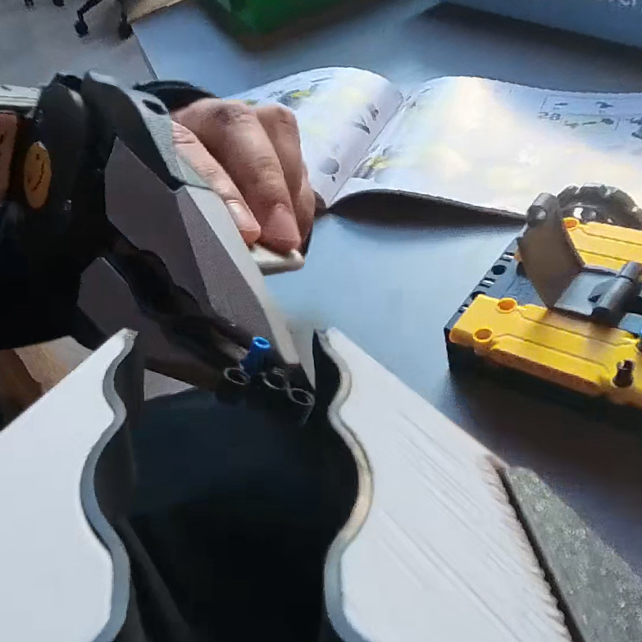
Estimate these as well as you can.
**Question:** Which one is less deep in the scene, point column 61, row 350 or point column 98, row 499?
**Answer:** Point column 98, row 499 is in front.

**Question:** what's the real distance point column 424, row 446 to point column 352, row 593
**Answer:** They're about 3.2cm apart.

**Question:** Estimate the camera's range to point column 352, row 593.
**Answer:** About 7.4cm from the camera.

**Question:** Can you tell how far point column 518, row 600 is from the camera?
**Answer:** Its depth is about 7.6cm.

